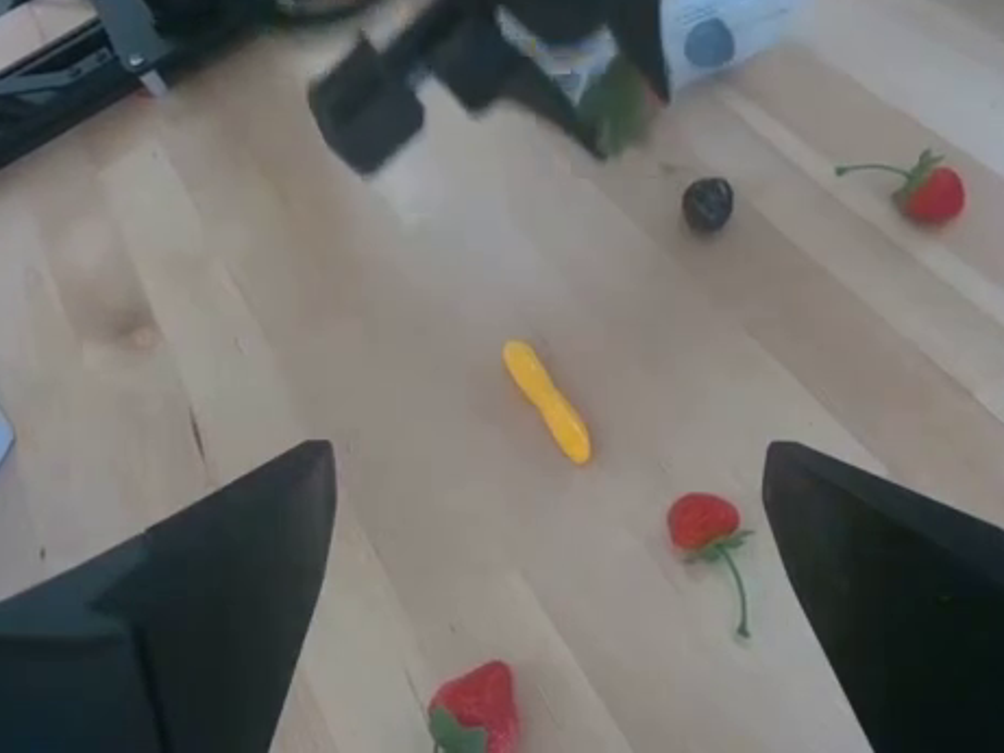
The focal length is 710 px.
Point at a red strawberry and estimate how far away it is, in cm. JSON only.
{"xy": [473, 717], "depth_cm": 23.5}
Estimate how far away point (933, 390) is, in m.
0.283
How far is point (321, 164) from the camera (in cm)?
42.3
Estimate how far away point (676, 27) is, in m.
0.341
